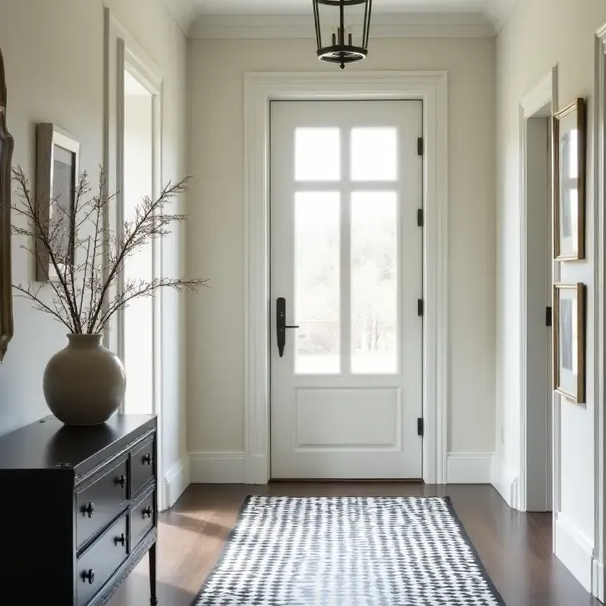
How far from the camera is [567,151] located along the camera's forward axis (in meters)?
4.09

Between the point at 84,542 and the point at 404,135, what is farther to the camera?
the point at 404,135

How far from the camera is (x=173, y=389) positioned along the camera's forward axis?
5530 mm

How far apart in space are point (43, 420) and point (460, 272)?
10.6 ft

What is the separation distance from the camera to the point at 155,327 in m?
5.05

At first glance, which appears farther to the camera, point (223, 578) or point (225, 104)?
point (225, 104)

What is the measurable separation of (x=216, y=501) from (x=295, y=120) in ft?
7.82

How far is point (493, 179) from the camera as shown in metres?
5.91

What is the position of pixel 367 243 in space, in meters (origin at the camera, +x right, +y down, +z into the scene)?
(0.40, -0.37, 6.02)

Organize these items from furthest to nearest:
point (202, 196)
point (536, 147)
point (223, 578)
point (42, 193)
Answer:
point (202, 196) → point (536, 147) → point (223, 578) → point (42, 193)

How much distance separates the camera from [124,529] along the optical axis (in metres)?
3.17

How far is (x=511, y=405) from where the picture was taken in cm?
545

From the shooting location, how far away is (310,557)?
4.28m

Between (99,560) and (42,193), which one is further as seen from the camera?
(42,193)

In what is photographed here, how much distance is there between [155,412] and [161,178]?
123 cm

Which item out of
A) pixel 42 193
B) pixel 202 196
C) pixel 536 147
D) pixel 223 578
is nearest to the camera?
pixel 42 193

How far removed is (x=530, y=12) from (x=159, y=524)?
10.6 ft

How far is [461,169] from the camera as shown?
5.92m

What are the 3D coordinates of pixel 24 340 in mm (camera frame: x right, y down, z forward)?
(-922, 125, 3245)

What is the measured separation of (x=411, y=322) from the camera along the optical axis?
236 inches

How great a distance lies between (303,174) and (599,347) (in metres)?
2.85

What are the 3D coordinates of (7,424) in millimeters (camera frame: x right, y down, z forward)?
(-935, 384, 3093)

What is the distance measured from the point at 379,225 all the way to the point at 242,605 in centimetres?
298
